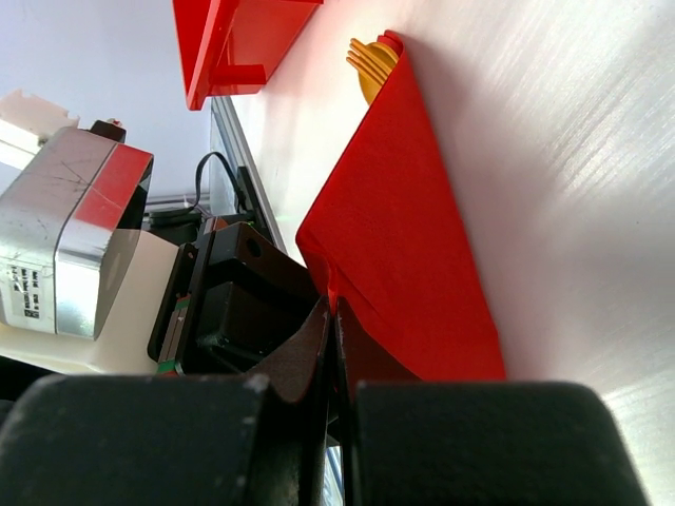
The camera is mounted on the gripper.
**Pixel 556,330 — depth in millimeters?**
158

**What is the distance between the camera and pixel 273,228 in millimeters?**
474

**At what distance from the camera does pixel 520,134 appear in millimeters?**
160

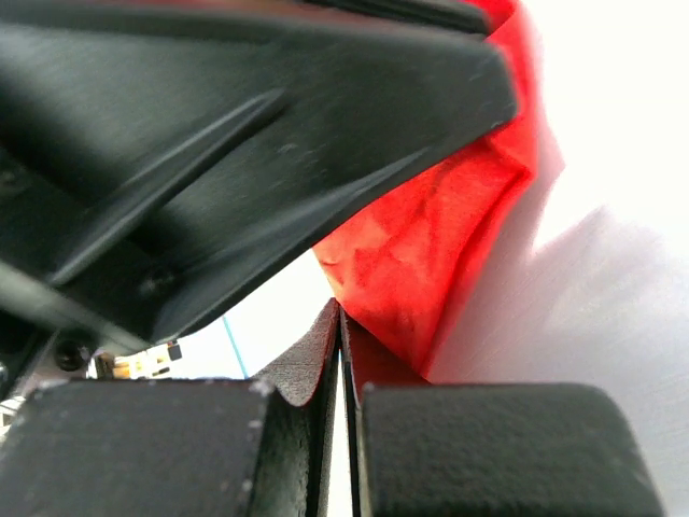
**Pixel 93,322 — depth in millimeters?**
73

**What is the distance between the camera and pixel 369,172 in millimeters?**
69

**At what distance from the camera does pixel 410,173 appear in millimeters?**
69

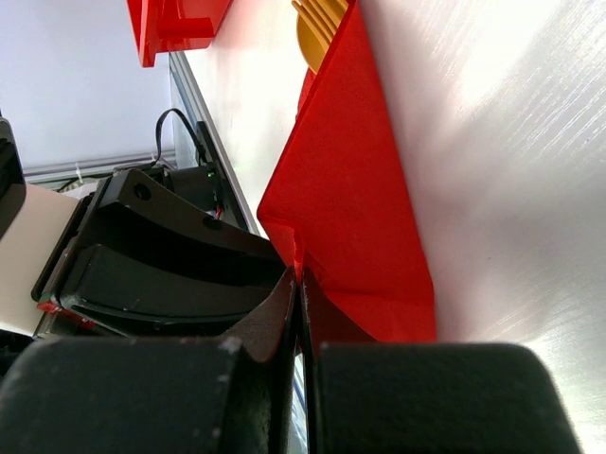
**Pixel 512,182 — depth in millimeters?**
130

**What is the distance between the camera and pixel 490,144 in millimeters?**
134

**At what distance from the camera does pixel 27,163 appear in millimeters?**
696

